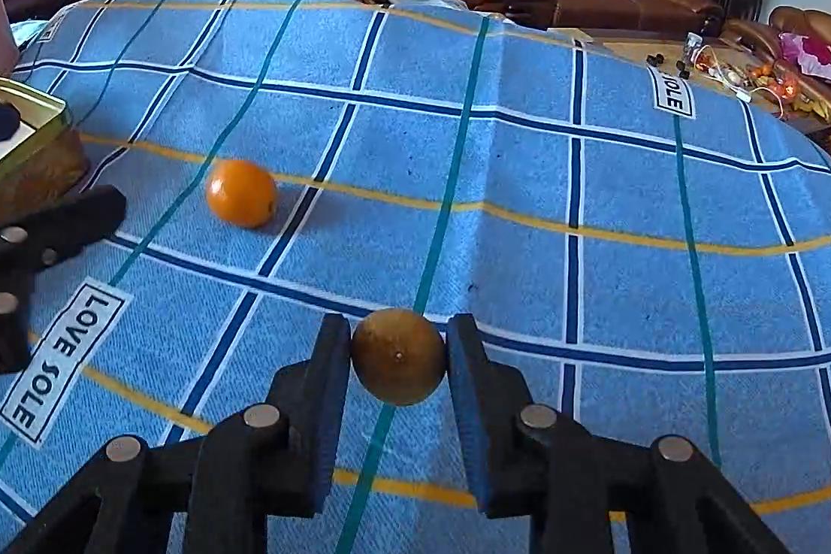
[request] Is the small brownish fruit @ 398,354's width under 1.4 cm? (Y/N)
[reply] N.
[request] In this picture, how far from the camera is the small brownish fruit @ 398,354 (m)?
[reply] Around 0.111 m.
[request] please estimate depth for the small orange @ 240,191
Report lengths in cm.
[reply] Roughly 23.2 cm.
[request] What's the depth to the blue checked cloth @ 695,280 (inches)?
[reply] It's roughly 8.6 in from the lens.
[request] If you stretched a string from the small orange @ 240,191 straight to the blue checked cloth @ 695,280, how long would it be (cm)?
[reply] That's roughly 25.7 cm.
